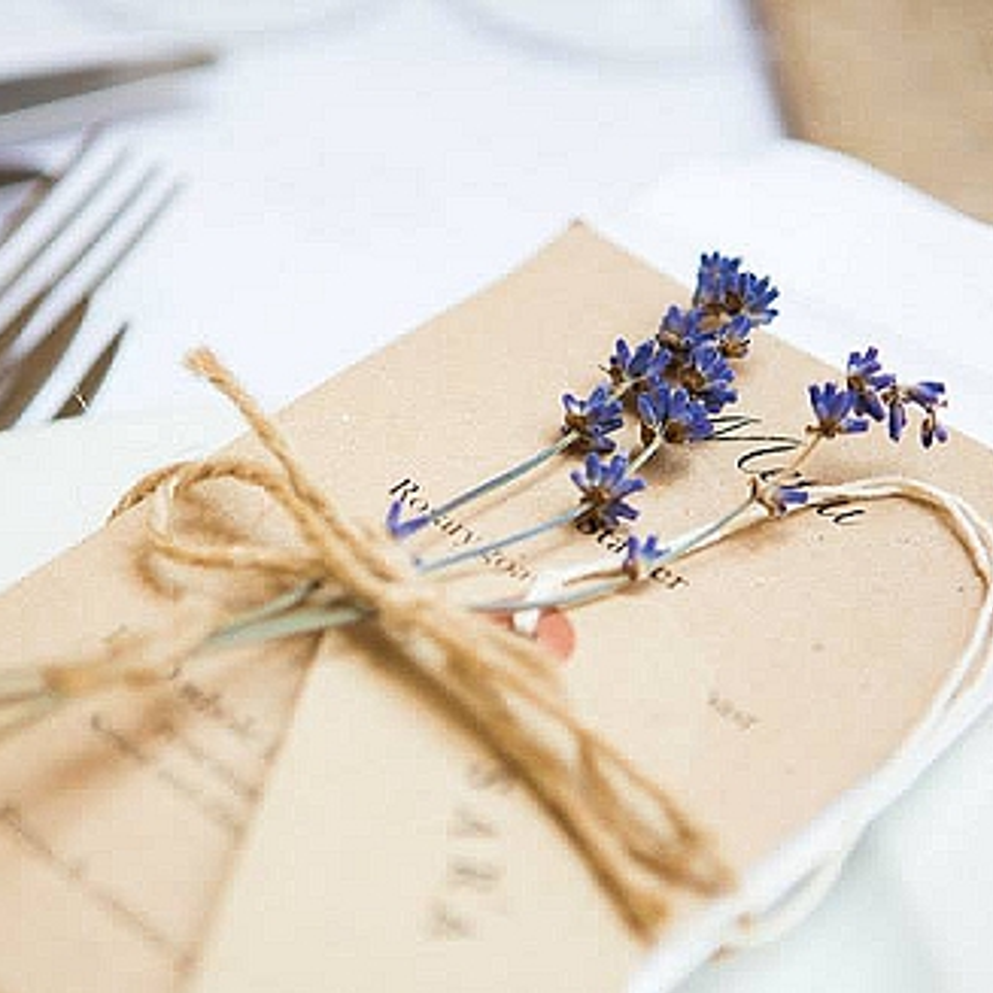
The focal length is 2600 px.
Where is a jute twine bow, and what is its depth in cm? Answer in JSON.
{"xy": [438, 654], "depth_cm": 37.7}
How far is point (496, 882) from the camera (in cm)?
35.6
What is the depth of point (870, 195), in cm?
48.3
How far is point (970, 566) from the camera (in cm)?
39.9
